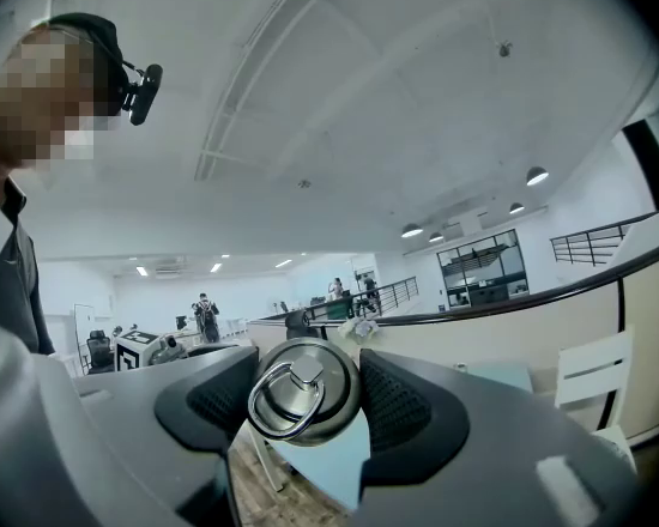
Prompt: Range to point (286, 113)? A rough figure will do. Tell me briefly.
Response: Depth: 1.9 metres.

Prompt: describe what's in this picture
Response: A wide-angle wrist view of a gripper holding a round metal object with a ring on top, in a bright white open workspace with a person at the left and others in the background.

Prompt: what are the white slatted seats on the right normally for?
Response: Sitting on

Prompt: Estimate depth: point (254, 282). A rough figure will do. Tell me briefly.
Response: About 5.1 metres from the camera.

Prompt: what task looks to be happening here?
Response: The gripper is grasping or moving a metal-topped item with a loop on it.

